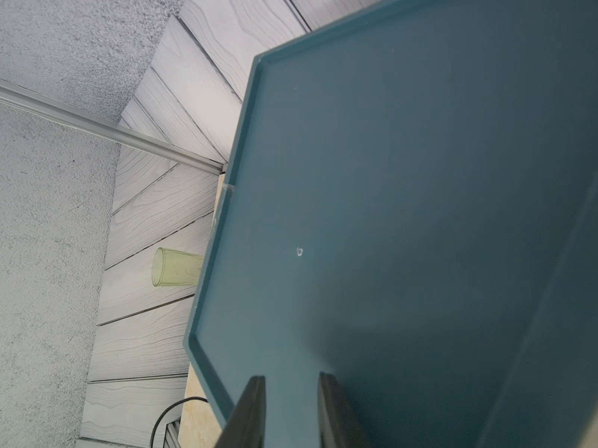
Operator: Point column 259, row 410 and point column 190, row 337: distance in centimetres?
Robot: 13.0
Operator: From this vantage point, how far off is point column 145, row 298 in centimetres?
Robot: 65.7
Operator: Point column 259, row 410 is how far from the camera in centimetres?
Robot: 7.4
